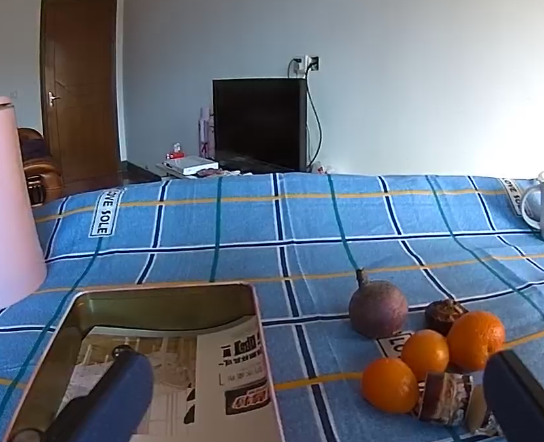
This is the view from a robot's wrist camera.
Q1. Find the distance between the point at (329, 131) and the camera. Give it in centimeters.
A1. Around 183.6 cm.

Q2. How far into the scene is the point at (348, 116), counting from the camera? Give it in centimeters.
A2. Around 172.0 cm.

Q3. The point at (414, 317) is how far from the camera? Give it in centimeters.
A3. Around 33.7 cm.

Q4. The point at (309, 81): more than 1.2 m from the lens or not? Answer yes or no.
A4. Yes.

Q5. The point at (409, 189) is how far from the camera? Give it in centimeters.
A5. Around 55.8 cm.

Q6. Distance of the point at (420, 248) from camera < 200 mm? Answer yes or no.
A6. No.

